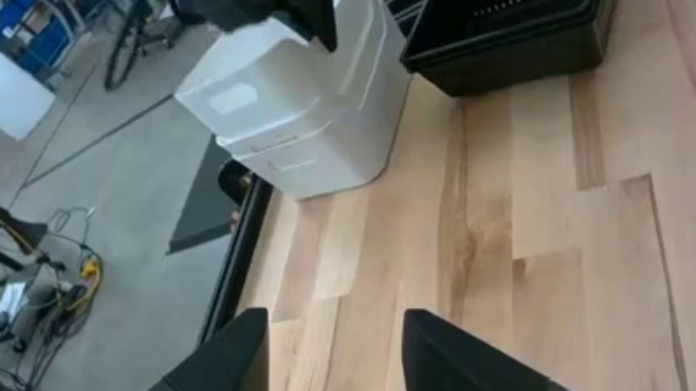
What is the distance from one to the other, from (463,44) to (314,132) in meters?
0.134

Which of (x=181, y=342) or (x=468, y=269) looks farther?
(x=181, y=342)

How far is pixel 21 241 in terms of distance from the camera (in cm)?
326.3

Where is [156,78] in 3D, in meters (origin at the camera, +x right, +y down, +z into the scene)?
(-1.415, -0.868, 4.129)

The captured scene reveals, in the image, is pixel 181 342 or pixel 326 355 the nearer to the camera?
pixel 326 355

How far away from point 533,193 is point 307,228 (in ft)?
0.716

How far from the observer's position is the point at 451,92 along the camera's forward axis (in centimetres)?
52.0

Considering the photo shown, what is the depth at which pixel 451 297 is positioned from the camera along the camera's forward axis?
0.401 meters

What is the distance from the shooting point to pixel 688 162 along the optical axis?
14.24 inches

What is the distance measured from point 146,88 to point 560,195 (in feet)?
13.670

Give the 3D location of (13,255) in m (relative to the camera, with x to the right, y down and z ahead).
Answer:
(-2.129, 0.374, 3.379)

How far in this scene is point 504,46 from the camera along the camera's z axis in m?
0.452

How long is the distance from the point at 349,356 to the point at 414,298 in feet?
0.214

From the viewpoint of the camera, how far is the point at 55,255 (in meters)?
3.320

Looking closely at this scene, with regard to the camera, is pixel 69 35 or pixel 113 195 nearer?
pixel 113 195

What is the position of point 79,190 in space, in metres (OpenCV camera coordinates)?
(-1.878, -0.041, 3.806)

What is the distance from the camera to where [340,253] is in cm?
49.8

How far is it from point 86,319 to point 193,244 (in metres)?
0.762

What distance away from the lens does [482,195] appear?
443 mm

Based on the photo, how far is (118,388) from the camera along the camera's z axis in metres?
2.160

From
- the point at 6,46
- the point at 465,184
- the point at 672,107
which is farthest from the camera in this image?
the point at 6,46

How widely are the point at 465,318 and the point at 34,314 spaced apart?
314.6cm

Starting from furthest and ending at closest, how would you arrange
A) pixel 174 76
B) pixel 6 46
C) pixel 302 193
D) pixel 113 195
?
pixel 6 46 → pixel 174 76 → pixel 113 195 → pixel 302 193
